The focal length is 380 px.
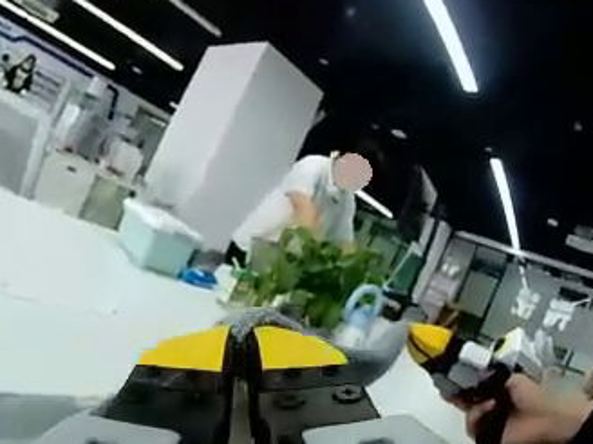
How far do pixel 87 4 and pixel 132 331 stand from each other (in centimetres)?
527.7

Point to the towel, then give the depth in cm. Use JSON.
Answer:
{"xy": [28, 419], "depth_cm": 25.5}

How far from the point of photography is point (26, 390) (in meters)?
0.290

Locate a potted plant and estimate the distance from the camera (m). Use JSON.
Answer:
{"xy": [311, 271], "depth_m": 0.945}

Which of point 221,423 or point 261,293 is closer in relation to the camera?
point 221,423

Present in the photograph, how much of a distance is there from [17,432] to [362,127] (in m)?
5.022

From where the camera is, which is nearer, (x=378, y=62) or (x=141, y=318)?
(x=141, y=318)

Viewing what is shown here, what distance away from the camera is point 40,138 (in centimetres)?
96.4

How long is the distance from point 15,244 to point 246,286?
57.9 centimetres

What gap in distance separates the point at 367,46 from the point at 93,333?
3.406m

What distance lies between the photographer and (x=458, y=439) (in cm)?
63.4

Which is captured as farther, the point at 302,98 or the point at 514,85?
the point at 302,98

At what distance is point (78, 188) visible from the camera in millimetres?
2513

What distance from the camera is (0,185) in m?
1.003

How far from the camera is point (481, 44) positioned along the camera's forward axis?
2.473m

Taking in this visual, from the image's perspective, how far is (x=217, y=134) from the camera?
360.1 cm

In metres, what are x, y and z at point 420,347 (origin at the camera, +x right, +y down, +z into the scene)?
(0.128, 0.133, 0.369)

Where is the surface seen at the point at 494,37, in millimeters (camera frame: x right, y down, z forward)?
(1522, -1282, 2329)

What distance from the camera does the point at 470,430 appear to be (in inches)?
13.43
